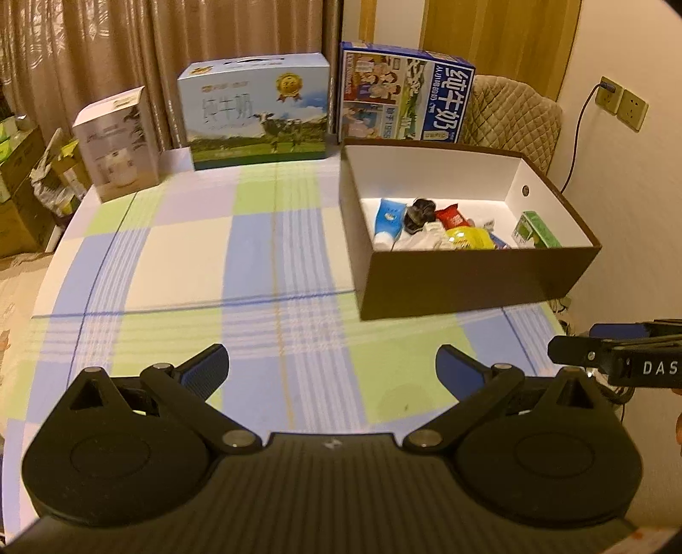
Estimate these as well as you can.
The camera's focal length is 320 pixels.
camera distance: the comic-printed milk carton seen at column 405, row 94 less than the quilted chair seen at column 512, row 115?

yes

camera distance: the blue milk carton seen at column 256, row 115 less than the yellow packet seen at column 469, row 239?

no

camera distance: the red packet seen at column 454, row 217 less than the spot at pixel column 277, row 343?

no

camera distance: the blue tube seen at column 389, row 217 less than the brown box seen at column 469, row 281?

no

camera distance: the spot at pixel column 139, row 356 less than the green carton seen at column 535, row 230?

yes

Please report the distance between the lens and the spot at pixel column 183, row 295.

The spot at pixel column 183, row 295 has a depth from the camera of 38.8 centimetres.

